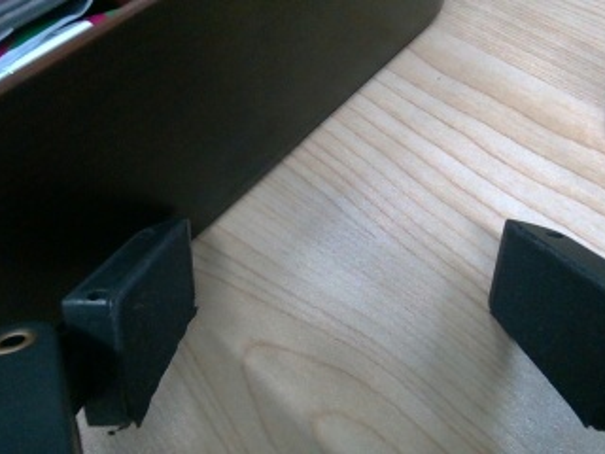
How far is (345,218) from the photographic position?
114mm

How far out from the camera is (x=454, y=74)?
141mm

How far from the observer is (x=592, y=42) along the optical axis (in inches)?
5.83

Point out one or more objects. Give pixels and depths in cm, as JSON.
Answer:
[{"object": "wooden table", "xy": [432, 284], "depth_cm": 10.5}]

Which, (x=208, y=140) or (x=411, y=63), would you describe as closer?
(x=208, y=140)

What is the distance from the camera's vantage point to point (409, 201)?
117 millimetres

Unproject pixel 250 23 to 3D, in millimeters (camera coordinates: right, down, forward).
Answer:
(-10, -39, 79)

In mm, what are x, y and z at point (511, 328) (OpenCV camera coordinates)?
(43, 21, 85)

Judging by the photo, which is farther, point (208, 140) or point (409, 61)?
point (409, 61)

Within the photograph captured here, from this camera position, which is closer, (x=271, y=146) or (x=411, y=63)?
(x=271, y=146)

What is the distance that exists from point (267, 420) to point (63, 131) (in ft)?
0.23

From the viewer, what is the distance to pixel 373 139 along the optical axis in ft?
0.42

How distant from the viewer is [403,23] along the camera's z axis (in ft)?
0.44

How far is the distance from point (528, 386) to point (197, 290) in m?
0.08

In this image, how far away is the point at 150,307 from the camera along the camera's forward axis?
0.07m

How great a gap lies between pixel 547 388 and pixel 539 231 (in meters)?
0.04

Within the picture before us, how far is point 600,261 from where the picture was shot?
69 millimetres

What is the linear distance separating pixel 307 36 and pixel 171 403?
9.0cm
